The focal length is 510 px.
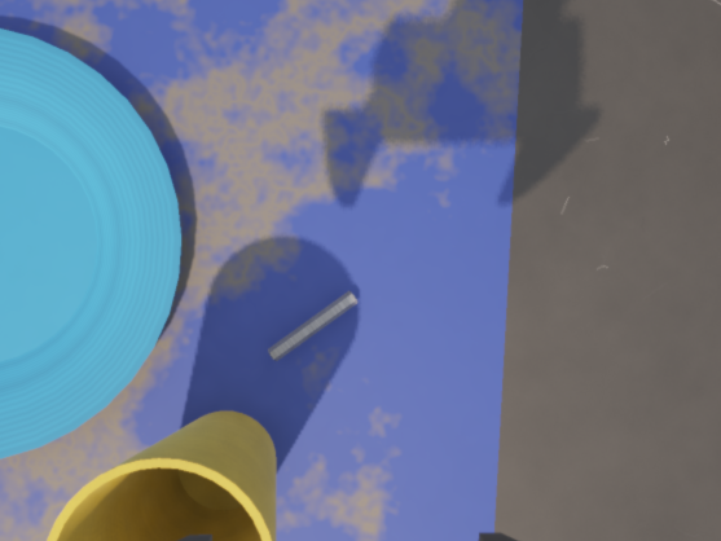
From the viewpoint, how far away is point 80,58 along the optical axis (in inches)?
10.64

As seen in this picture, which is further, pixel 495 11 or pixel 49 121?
pixel 495 11

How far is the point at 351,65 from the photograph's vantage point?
0.911 ft

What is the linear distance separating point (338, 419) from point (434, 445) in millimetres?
54

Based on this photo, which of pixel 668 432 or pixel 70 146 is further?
pixel 668 432

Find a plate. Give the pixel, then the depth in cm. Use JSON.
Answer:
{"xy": [42, 242], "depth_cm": 26.4}

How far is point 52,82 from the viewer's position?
0.844 feet

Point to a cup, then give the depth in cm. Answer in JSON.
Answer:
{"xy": [176, 505], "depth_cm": 25.4}

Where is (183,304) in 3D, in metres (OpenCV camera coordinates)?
(-0.095, 0.018, 0.272)

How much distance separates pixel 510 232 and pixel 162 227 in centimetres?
18.5

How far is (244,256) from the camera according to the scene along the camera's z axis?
27.4cm

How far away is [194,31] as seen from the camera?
0.273m

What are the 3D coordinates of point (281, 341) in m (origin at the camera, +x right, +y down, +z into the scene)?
(-0.042, 0.037, 0.270)

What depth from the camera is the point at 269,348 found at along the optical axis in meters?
0.270

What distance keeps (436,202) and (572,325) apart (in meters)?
0.101

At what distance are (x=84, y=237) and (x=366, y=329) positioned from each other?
0.514 ft

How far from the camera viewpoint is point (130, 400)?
0.270m

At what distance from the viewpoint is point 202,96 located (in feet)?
0.897
